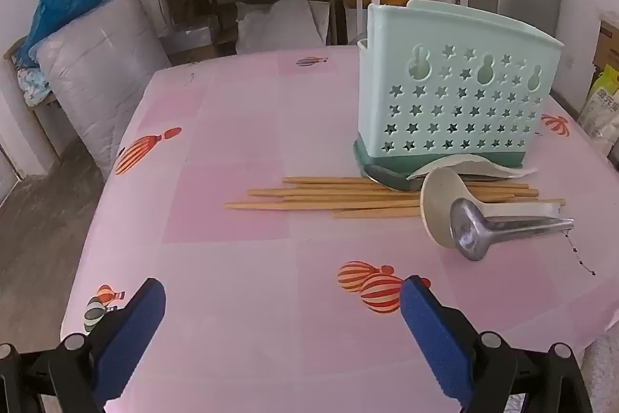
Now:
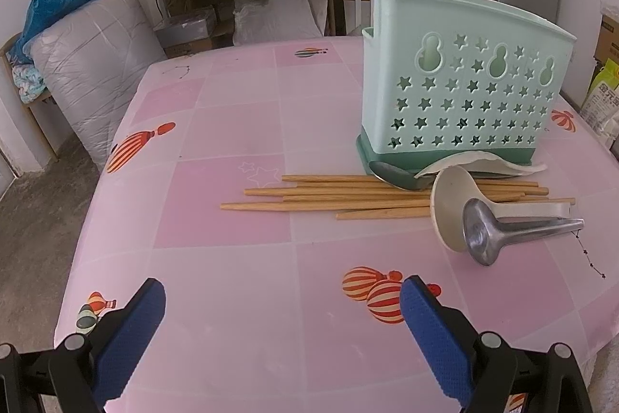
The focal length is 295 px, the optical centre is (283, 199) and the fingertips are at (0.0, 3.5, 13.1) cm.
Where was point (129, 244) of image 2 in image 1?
[136, 242]
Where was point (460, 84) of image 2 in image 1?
[449, 91]
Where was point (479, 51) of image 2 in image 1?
[467, 60]
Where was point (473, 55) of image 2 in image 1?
[461, 64]
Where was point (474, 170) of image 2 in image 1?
[463, 172]
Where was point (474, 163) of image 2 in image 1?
[461, 165]
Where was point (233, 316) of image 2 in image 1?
[234, 308]
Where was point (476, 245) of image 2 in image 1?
[466, 243]
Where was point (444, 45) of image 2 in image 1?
[433, 55]
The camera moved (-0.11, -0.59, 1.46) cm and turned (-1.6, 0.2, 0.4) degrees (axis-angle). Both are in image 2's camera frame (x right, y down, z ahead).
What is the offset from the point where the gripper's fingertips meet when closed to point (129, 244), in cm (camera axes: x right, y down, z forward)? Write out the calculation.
Same point in image 1: (136, 242)
Lens distortion: too large to triangulate
Depth by eye ≈ 20.2 cm
Right of the camera ≈ -11.8 cm
Down from the camera ≈ 3.4 cm
From the fingertips = (right, down, depth) − fingertips = (-11.8, 3.4, 20.2) − (0.0, 3.5, 13.1) = (-11.8, -0.1, 7.1) cm
If I closed now, would that point be between the fingertips? no
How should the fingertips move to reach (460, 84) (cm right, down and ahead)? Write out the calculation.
Same point in image 1: (449, 91)
Lens distortion: too large to triangulate
Depth by eye ≈ 16.5 cm
Right of the camera ≈ 12.2 cm
Down from the camera ≈ -7.9 cm
From the fingertips = (right, down, depth) − fingertips = (12.2, -7.9, 16.5) − (0.0, 3.5, 13.1) = (12.2, -11.4, 3.4) cm
If I closed now, would that point be between the fingertips? no
